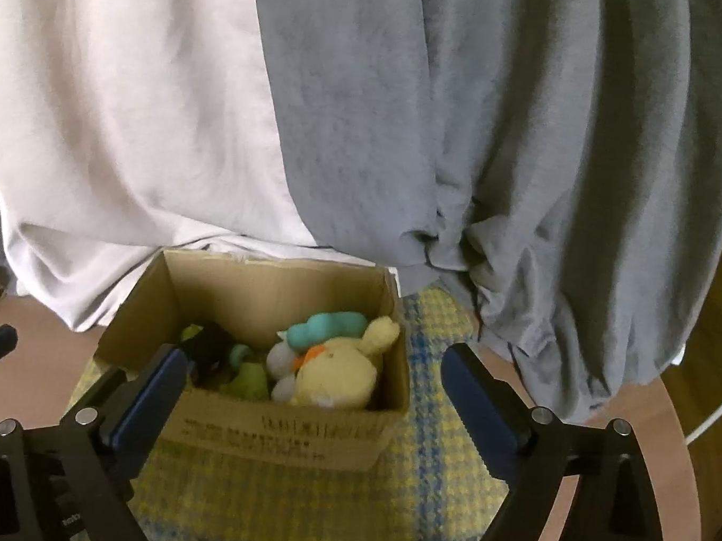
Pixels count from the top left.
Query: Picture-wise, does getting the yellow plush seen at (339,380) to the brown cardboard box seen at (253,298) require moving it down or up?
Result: Up
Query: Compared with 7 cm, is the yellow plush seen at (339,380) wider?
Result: No
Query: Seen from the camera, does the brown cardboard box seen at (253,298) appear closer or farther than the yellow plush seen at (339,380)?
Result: Farther
